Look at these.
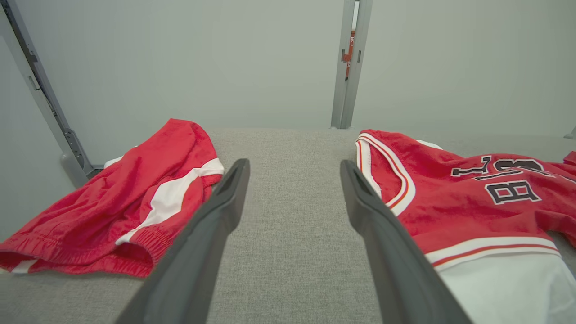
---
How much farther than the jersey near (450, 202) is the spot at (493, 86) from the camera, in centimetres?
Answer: 49 centimeters
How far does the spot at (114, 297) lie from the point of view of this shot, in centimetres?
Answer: 18 centimeters
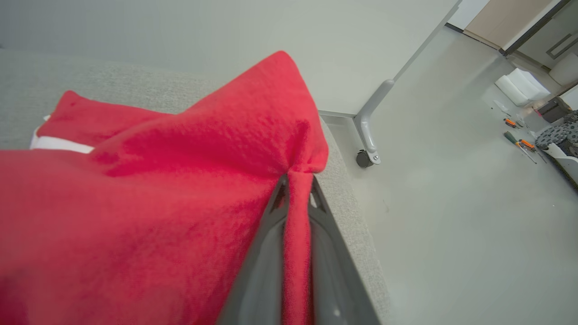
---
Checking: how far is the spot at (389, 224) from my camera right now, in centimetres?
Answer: 70 centimeters
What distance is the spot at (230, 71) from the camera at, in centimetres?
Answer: 56 centimeters
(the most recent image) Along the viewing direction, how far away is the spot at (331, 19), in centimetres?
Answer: 50 centimeters
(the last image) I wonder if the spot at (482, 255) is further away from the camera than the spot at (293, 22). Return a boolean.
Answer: True
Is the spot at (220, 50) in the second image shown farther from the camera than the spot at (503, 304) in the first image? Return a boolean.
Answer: True
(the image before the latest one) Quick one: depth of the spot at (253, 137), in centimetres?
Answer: 44 centimeters
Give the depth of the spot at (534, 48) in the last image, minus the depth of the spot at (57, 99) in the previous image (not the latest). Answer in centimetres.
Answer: 212 centimeters
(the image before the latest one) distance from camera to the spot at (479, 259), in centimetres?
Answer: 20 centimeters
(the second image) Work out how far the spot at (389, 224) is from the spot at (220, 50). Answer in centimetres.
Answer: 69 centimeters
